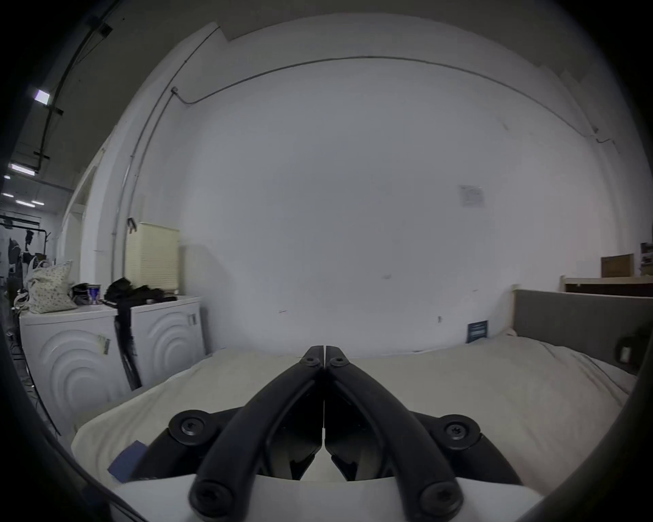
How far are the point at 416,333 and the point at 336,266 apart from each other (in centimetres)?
64.3

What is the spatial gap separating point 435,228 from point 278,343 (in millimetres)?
1236

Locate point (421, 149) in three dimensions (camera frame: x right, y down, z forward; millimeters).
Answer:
(668, -793, 1108)

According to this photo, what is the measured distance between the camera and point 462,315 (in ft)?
3.335

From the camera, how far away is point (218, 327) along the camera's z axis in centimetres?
123.2

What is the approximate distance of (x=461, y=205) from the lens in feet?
3.463

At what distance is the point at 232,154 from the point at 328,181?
0.861 m

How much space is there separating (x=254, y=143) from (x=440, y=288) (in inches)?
66.43

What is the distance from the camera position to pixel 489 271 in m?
1.003

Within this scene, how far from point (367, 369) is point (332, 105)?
1.814 metres

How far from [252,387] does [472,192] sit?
1710mm

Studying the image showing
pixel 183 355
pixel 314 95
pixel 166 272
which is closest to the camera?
pixel 183 355

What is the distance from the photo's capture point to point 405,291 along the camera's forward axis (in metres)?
1.079

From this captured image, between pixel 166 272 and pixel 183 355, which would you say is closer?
pixel 183 355

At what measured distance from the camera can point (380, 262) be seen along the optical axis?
3.639ft

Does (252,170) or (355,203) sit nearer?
(355,203)

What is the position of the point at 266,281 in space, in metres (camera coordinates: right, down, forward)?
(-0.383, 0.125, 1.196)

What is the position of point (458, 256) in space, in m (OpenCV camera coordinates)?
(0.833, -0.034, 1.045)

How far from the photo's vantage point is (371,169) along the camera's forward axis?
1.144 m

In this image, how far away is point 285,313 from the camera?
1166 mm

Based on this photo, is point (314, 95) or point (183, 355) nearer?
point (183, 355)

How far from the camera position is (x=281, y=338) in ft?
3.804

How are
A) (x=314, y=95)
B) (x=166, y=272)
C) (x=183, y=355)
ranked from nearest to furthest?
(x=183, y=355) → (x=166, y=272) → (x=314, y=95)
